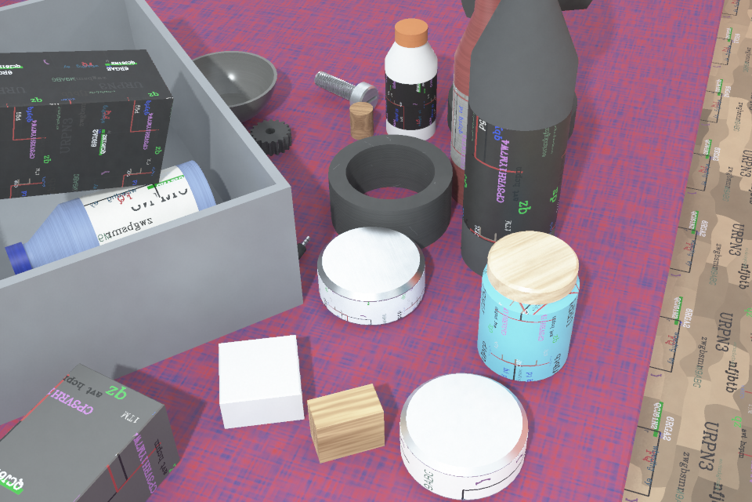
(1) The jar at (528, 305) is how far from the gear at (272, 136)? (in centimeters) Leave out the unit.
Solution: 36.0
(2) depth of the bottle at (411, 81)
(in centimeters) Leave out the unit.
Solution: 86.8
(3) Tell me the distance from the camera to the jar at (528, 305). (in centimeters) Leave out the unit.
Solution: 64.0
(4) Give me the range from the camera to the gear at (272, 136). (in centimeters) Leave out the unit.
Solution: 90.1
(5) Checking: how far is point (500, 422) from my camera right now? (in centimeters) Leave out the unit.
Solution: 62.5
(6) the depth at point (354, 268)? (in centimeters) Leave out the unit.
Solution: 73.6
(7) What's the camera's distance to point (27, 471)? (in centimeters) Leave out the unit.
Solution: 57.2
